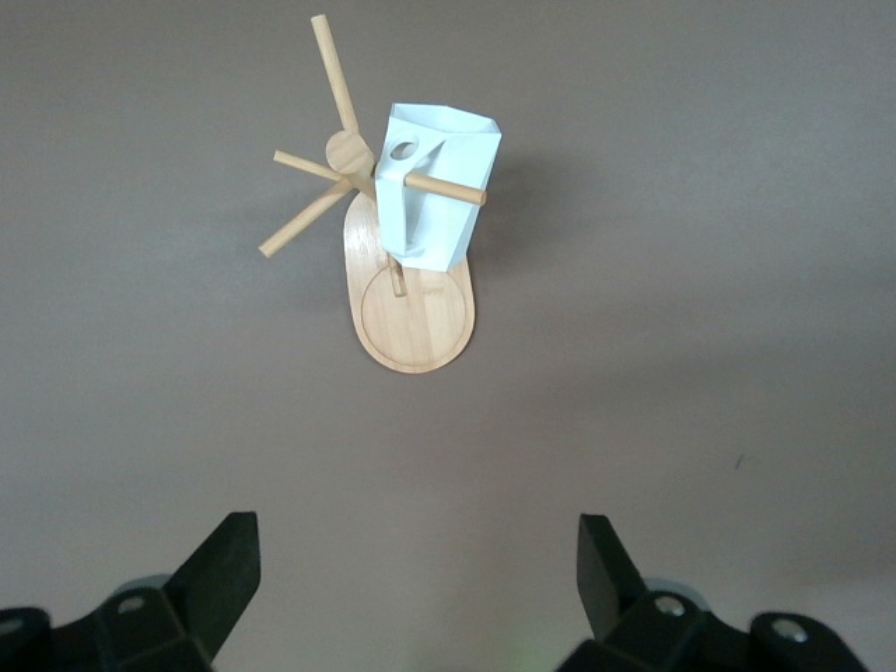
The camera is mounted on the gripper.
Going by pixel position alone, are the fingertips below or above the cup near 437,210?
below
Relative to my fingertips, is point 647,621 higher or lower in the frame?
lower
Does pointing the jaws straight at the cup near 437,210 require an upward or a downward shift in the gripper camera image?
up
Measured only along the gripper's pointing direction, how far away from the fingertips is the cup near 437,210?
about 223 mm
